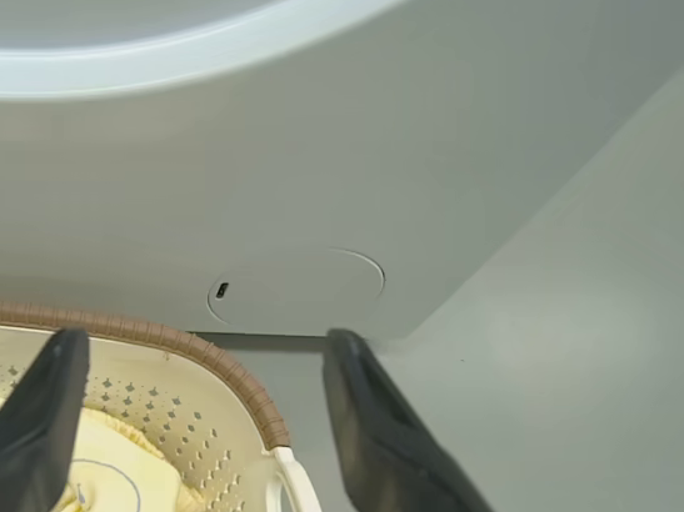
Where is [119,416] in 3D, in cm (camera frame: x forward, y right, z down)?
(31.0, -11.6, 8.6)

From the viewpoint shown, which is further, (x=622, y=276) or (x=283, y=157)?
(x=622, y=276)

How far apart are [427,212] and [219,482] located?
171 mm

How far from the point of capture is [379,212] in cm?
32.5

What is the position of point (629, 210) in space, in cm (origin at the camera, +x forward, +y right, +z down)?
(71.1, 29.0, -4.7)

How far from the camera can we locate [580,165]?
324 millimetres

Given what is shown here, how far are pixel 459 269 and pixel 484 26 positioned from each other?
17.6 centimetres

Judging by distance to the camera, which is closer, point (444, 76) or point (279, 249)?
point (444, 76)

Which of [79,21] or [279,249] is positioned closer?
[79,21]

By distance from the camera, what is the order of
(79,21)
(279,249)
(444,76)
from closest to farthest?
1. (79,21)
2. (444,76)
3. (279,249)

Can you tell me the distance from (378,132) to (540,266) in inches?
14.69

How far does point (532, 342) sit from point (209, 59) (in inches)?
15.89

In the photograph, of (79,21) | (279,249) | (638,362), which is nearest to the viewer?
(79,21)

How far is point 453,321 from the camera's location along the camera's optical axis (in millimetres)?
531

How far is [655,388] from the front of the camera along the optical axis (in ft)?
1.867

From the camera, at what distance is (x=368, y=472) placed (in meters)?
0.091

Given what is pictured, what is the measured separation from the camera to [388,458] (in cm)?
8.7

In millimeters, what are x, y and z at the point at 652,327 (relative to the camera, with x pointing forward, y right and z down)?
(614, 269, 64)

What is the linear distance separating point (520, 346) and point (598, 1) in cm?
34.7

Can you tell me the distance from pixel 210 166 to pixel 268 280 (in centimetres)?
10.6

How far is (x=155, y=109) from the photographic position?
0.239 meters

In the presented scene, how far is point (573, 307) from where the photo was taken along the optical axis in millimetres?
593

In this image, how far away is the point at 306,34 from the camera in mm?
230
